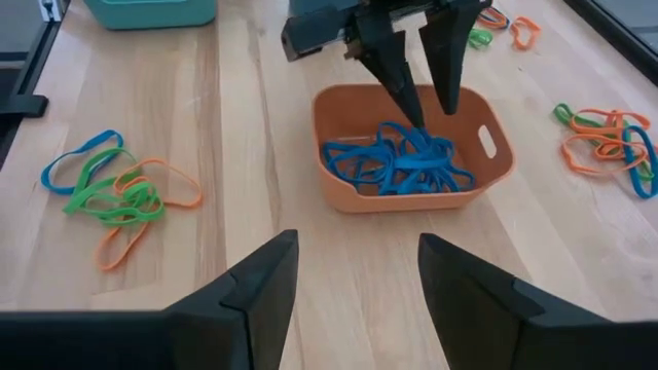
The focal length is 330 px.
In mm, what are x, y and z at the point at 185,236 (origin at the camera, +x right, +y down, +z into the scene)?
(-113, 39, 261)

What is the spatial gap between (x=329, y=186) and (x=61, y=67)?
335mm

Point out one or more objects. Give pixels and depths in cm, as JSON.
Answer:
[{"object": "rounded orange plastic basket", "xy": [494, 169], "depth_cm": 27.0}]

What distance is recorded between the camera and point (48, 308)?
0.23m

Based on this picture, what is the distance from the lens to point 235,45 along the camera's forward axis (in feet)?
1.31

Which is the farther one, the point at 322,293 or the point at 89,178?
the point at 89,178

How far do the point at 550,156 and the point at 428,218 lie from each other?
16.1cm

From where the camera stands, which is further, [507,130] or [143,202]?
[507,130]

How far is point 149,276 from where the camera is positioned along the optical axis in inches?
9.51

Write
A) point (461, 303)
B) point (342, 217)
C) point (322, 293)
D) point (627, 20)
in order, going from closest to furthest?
point (461, 303) < point (322, 293) < point (342, 217) < point (627, 20)

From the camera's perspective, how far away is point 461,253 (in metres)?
0.09

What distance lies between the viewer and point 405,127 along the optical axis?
32.0cm

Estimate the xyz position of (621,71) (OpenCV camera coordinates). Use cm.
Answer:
(38.2, -15.2, 43.3)

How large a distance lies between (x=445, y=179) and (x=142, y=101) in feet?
1.01

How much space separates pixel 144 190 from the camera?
0.851 feet

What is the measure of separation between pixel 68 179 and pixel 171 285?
13.9 centimetres

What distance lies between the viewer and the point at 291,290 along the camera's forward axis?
89 millimetres

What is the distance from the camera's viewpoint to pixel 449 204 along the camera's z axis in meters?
0.27
